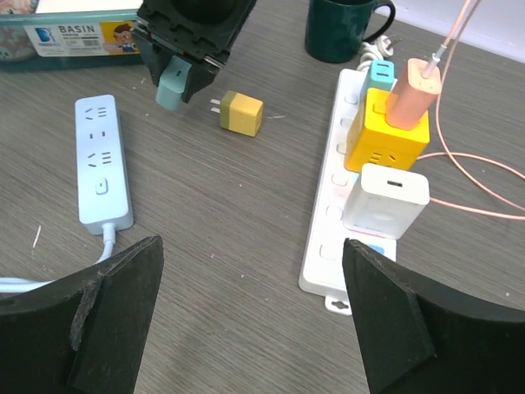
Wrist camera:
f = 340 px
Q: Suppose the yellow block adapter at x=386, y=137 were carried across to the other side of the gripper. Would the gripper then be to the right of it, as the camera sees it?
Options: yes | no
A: yes
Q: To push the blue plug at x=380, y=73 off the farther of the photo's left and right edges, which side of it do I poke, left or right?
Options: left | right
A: right
